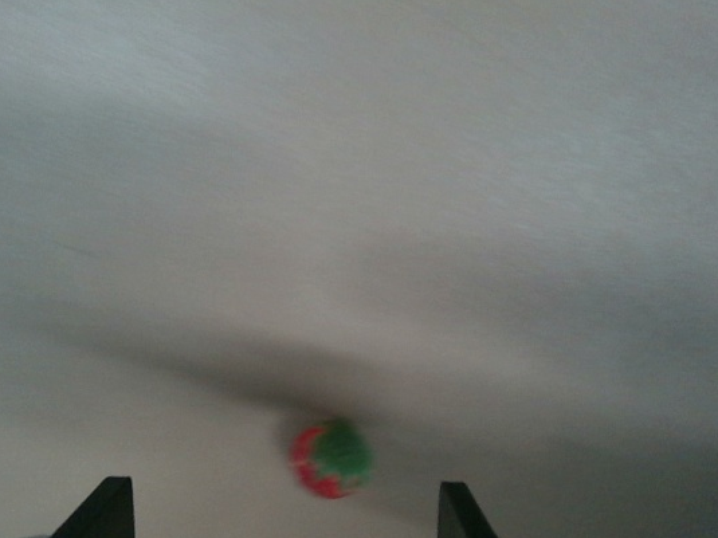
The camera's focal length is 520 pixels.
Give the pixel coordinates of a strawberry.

[333, 459]

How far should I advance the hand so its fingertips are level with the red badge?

Not in the image

